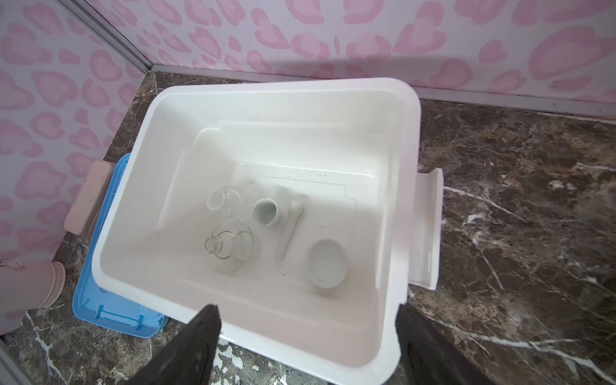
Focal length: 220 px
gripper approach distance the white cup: 24.0 cm
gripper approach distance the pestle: 23.2 cm
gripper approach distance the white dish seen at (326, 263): 17.6 cm
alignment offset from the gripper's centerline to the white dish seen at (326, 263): right: 3.3 cm, then down: 13.9 cm
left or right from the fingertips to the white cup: left
